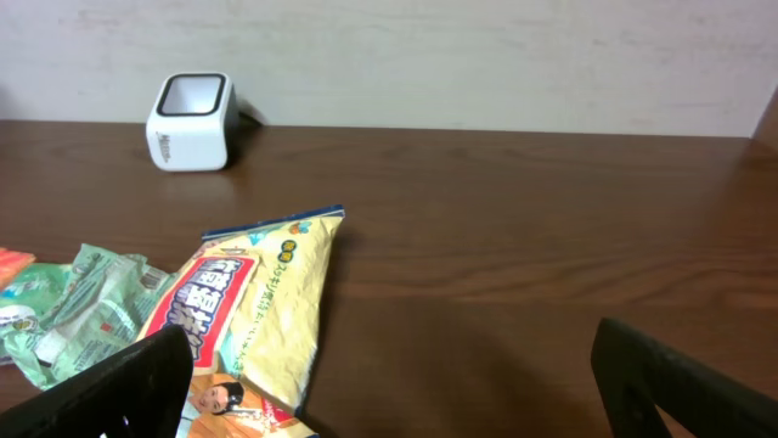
Relative to the barcode, is the camera's pointing error a rightward one?
(A) yes
(B) no
Answer:
A
From the viewpoint of someone looking out from the camera, is the barcode on their right or left?
(A) right
(B) left
Answer:
B
